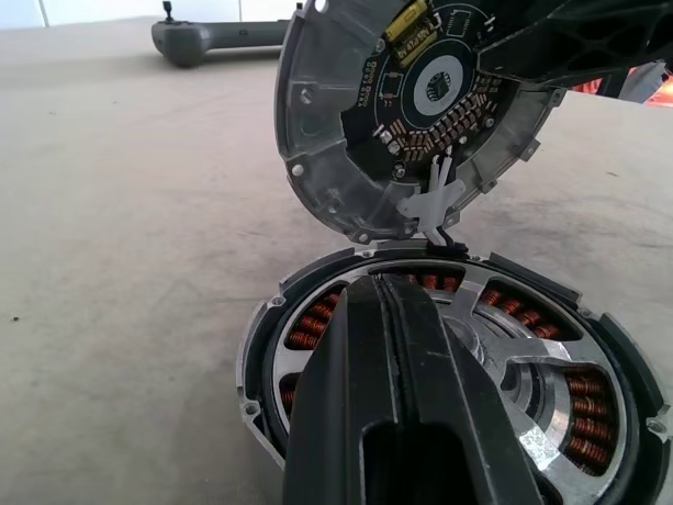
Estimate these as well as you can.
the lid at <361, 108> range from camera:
0.11 meters
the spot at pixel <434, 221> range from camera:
0.13 meters
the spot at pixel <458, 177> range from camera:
0.14 meters
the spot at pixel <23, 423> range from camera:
0.11 meters
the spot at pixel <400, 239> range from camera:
0.14 meters
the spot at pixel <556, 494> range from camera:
0.08 meters
